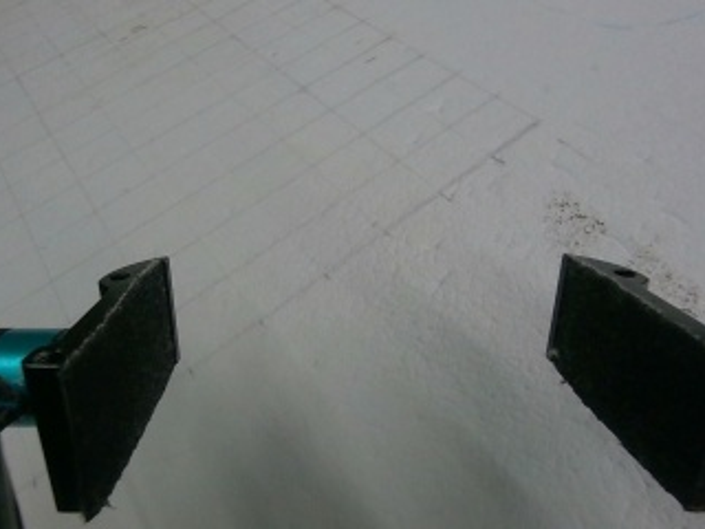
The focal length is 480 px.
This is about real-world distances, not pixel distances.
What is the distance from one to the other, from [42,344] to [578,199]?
0.147m

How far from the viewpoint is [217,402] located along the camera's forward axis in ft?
0.412

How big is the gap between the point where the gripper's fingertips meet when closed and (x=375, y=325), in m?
0.025

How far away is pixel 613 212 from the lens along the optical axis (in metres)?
0.150

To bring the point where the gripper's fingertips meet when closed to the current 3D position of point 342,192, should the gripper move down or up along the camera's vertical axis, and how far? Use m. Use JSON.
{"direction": "up", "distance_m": 0.031}

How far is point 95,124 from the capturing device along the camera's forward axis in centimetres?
19.7

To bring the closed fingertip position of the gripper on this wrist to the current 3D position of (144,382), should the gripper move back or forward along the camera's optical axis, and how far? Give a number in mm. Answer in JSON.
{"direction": "back", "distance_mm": 29}

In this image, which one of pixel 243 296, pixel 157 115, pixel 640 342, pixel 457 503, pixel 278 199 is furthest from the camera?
pixel 157 115

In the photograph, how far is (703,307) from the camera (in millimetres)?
131

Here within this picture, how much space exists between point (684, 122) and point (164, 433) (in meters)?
0.189

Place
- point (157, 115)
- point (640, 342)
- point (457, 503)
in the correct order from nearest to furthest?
1. point (640, 342)
2. point (457, 503)
3. point (157, 115)

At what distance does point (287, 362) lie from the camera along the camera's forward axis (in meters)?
0.131

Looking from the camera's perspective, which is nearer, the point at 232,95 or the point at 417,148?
the point at 417,148

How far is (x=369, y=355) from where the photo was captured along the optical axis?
130 mm

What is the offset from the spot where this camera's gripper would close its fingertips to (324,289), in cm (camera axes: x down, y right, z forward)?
(0.1, -0.8, 3.0)

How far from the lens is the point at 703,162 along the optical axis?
0.518ft

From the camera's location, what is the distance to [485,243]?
147 mm

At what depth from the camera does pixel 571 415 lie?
0.118 metres

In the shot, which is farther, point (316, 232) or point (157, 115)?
point (157, 115)

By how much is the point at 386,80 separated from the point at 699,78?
110 mm

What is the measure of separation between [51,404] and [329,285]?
91 mm

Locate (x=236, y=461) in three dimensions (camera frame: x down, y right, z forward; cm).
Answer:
(4.9, -2.9, 11.7)

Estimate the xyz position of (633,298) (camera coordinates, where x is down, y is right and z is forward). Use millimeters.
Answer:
(5, 44, 79)

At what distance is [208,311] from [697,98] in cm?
17.9

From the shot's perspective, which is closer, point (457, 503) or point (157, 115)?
point (457, 503)

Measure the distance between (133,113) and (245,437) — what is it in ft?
0.492

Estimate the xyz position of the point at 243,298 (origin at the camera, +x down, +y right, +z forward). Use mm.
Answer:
(10, -33, 143)
